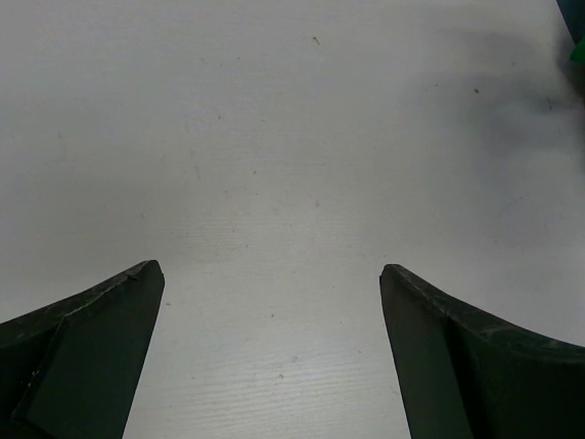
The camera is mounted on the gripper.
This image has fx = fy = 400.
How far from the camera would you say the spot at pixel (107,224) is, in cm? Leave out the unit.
34.4
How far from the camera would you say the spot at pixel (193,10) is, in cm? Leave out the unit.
39.9
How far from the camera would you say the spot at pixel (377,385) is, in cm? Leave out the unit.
39.0
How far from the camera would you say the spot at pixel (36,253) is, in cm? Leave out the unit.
32.5
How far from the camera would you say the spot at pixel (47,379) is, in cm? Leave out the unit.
7.9
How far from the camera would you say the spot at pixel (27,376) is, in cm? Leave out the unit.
7.3
